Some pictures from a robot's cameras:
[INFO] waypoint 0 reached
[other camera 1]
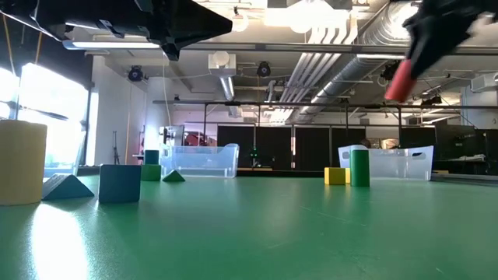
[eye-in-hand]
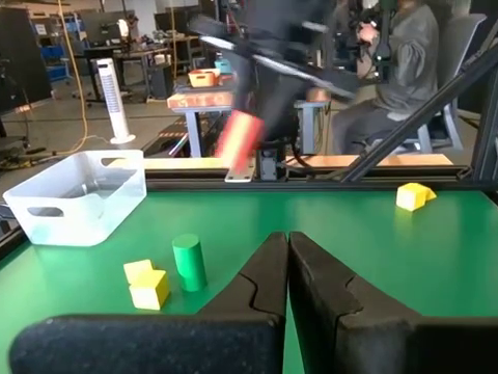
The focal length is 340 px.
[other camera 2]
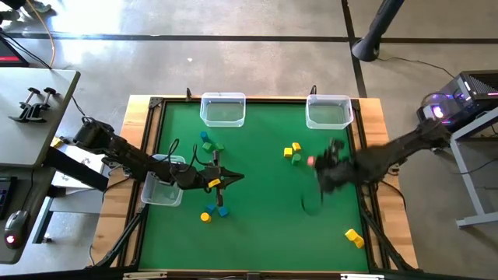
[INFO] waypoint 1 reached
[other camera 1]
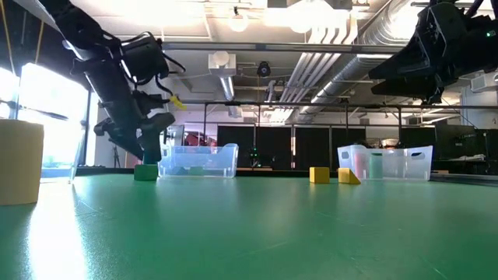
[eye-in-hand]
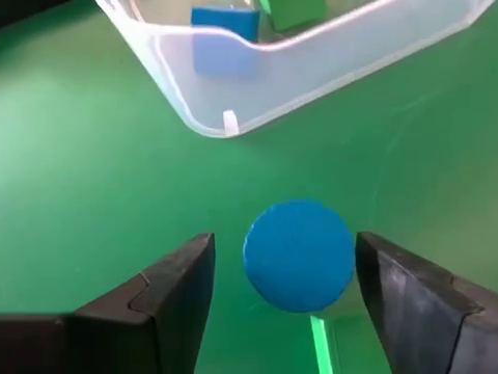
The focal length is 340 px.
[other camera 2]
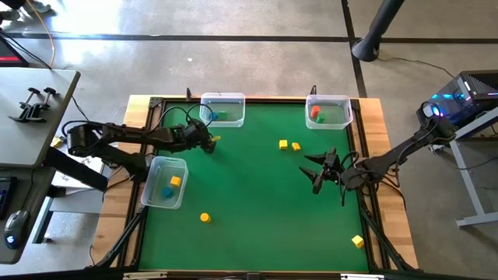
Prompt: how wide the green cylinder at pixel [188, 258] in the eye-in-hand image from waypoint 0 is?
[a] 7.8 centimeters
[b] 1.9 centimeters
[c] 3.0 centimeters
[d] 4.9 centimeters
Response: c

